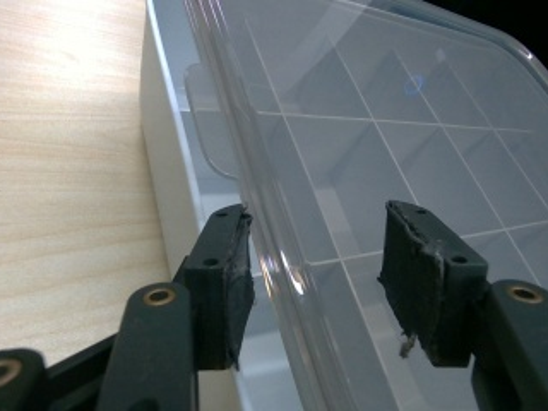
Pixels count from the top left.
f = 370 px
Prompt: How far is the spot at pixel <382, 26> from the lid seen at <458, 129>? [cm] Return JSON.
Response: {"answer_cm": 8.4}

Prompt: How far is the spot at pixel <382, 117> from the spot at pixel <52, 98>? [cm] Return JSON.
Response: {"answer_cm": 18.7}

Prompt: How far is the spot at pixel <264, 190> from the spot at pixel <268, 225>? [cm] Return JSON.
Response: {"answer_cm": 0.9}

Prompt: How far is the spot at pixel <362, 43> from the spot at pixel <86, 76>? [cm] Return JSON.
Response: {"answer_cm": 17.0}

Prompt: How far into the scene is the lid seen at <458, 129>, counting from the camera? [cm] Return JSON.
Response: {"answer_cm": 24.0}

